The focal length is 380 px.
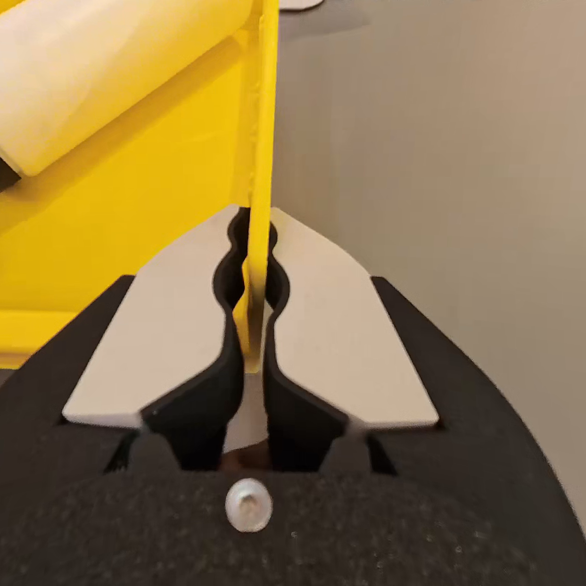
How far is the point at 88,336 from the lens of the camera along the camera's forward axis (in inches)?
2.95

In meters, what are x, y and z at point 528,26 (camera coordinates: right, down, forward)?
(0.198, -0.227, 0.316)

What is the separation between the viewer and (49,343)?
73 mm

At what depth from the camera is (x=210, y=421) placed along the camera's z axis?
7.4cm

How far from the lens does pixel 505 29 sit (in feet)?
1.032

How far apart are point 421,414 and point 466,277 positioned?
170mm

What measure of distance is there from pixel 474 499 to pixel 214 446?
135 mm

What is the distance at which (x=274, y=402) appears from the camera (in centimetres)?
7.7

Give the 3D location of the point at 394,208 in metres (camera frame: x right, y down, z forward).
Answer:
(0.061, -0.054, 0.238)

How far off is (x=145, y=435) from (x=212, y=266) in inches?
1.72

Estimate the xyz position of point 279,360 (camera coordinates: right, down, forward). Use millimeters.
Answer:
(-3, 12, 75)

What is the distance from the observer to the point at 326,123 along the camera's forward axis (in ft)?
0.874

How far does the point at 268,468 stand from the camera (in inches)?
6.88

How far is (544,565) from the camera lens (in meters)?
0.056

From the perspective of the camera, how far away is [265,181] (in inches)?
4.38

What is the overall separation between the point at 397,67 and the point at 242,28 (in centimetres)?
12.7
